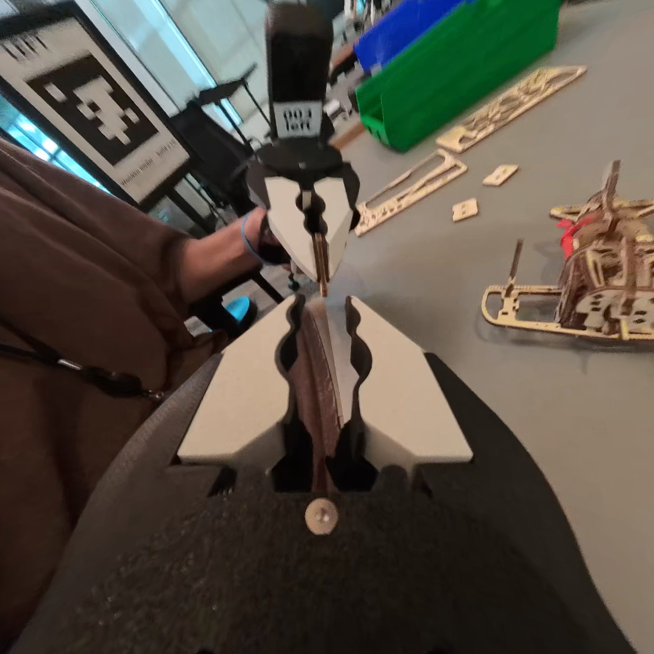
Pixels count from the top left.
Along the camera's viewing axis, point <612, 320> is 14.7 centimeters out.
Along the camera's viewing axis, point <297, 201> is 21.1 centimeters out.
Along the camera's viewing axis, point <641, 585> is 11.3 centimeters out.
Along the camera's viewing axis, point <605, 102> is 29.9 centimeters out.
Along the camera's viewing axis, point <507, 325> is 18.7 centimeters out.
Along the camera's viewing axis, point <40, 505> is 18.1 centimeters out.
